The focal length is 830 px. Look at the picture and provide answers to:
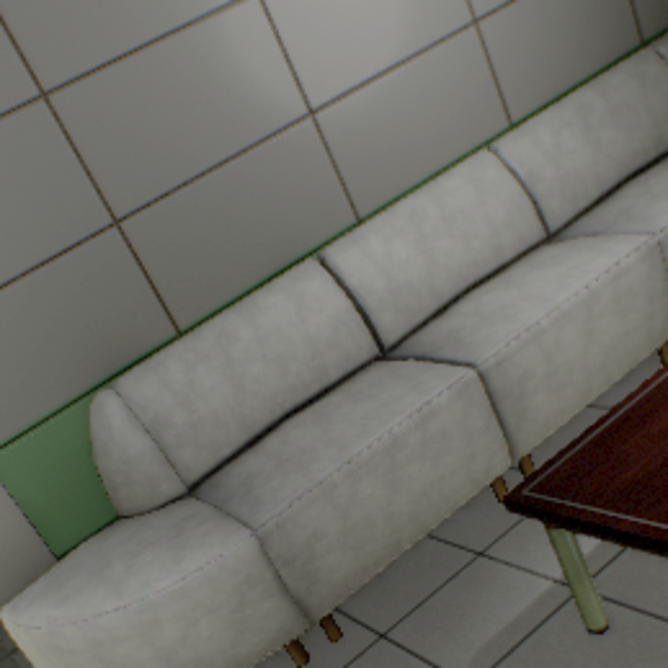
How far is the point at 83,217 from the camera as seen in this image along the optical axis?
333 centimetres

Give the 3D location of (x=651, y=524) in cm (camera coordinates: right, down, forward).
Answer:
(74, 46, 189)

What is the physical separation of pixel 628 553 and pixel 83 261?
2.28 m

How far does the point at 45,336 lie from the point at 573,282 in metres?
2.11

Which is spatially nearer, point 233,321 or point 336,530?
point 336,530

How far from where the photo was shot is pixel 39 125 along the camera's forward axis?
326cm

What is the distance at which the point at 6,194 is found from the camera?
3189 mm

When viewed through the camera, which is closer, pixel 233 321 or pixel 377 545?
pixel 377 545

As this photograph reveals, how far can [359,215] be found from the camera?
3.94 m

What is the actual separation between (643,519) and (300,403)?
177 cm

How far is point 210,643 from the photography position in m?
2.65

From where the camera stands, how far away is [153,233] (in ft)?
11.4

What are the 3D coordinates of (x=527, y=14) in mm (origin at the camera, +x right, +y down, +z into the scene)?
(922, -1464, 4413)

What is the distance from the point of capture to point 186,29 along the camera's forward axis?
3553mm

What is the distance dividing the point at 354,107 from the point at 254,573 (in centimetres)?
219

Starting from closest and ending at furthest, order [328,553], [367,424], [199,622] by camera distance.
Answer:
1. [199,622]
2. [328,553]
3. [367,424]

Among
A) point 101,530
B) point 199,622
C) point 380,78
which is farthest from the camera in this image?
point 380,78

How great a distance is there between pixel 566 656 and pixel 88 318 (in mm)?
2179

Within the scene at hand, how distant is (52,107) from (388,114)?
1.49 meters

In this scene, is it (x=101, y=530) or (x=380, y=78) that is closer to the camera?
(x=101, y=530)

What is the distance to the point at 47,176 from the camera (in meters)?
3.26

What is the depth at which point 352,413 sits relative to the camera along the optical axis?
124 inches

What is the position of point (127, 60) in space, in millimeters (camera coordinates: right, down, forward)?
(-796, -993, 3430)
